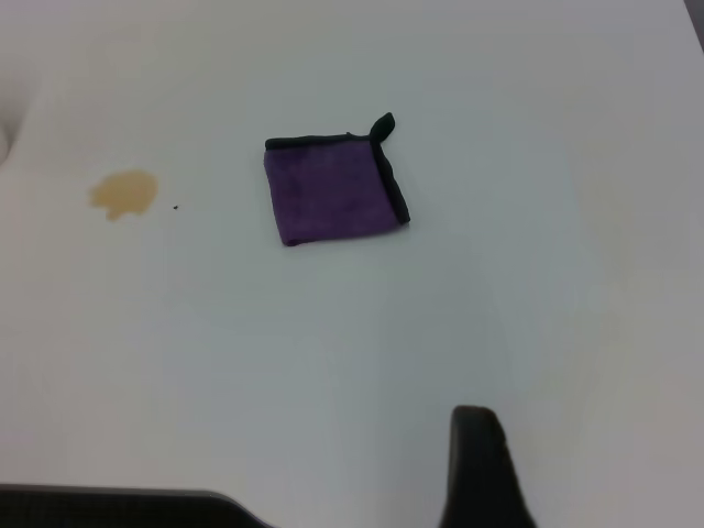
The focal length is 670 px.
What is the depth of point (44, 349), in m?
0.515
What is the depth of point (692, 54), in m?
0.691
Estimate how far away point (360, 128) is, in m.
0.637
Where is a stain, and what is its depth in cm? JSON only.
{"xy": [128, 191], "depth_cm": 59.5}
